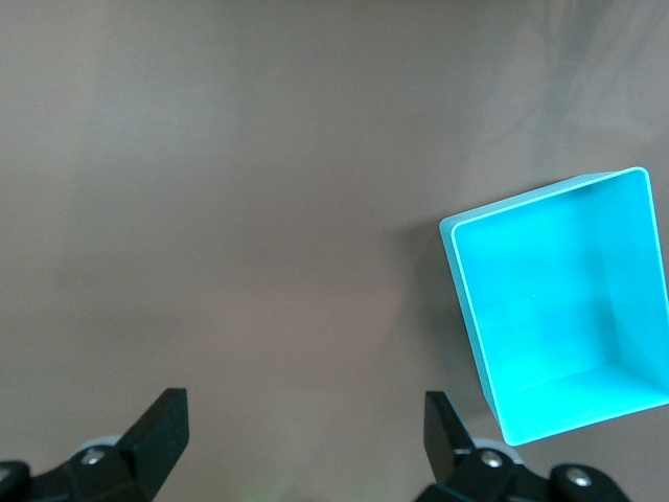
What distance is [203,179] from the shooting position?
569 millimetres

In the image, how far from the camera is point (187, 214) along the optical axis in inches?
22.78

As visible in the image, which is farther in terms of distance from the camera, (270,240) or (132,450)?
(270,240)

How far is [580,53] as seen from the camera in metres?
0.540

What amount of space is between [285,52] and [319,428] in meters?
0.563

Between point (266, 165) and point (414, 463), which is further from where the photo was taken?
point (414, 463)

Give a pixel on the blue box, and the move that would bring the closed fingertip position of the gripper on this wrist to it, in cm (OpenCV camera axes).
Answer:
(558, 302), offset (34.6, 1.6, 44.3)

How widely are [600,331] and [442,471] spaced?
2.033 feet

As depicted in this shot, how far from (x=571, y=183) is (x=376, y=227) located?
26.0 cm

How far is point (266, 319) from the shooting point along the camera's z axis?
0.611 meters

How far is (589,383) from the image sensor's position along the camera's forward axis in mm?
600

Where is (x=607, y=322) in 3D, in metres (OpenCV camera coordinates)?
(0.415, 0.107, 0.614)

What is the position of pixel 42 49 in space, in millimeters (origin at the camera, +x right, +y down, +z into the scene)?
(-391, -270, 533)

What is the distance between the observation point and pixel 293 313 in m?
0.610

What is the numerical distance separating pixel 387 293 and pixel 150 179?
37.8 cm

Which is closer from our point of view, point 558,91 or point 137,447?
point 137,447

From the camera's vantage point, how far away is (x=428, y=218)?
1.911 ft

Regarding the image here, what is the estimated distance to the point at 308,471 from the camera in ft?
2.187
